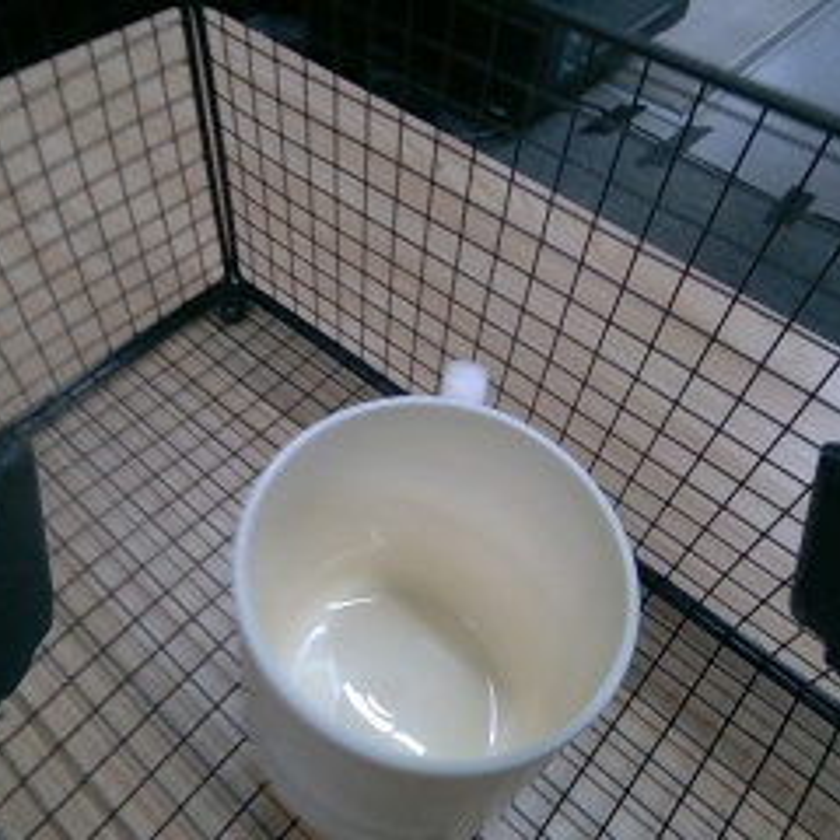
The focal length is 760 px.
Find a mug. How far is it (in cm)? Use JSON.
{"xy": [439, 596], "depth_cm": 23.2}
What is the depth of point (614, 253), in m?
0.36
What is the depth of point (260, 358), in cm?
31.7
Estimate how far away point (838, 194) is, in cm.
138.1
